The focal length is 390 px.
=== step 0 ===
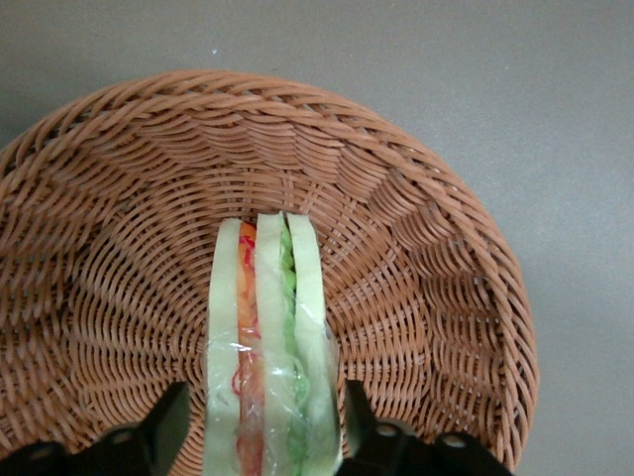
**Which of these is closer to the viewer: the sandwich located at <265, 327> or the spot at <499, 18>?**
The sandwich located at <265, 327> sits closer.

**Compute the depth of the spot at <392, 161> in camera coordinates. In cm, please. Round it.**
Roughly 16 centimeters from the viewpoint.

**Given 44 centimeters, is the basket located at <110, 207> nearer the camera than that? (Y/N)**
Y

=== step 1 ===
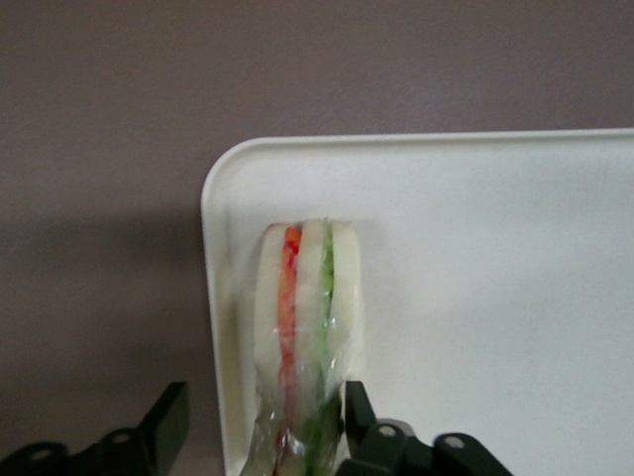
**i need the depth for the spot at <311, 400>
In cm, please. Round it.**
Somewhere near 14 centimeters.

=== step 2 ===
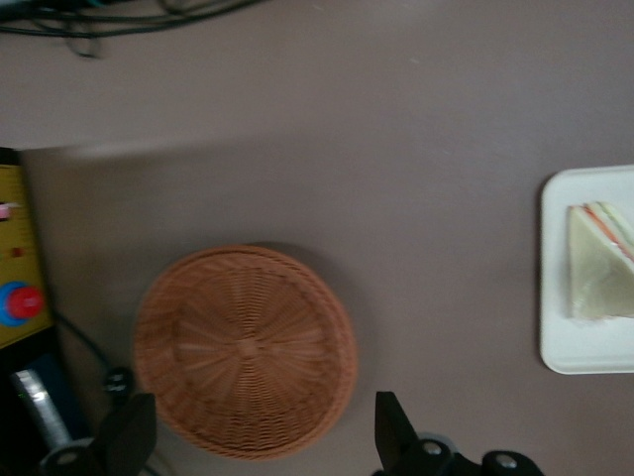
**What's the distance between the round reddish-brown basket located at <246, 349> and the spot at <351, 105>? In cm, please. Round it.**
Around 36 centimeters.

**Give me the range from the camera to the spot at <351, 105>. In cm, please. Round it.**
It's roughly 49 centimeters from the lens.

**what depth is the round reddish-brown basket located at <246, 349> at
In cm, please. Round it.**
About 53 centimeters from the camera.

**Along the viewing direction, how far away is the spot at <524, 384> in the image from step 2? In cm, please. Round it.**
Roughly 52 centimeters.

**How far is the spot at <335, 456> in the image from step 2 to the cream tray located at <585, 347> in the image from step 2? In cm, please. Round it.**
Straight line: 37 centimeters.

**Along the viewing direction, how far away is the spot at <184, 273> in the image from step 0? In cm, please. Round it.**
I'd estimate 21 centimeters.

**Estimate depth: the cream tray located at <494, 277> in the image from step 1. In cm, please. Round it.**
23 centimeters, roughly.

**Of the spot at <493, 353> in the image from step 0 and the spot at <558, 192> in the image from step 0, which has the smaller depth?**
It's the spot at <493, 353> in the image from step 0.

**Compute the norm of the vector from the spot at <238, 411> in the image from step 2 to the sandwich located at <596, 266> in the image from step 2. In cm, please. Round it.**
Approximately 51 centimeters.

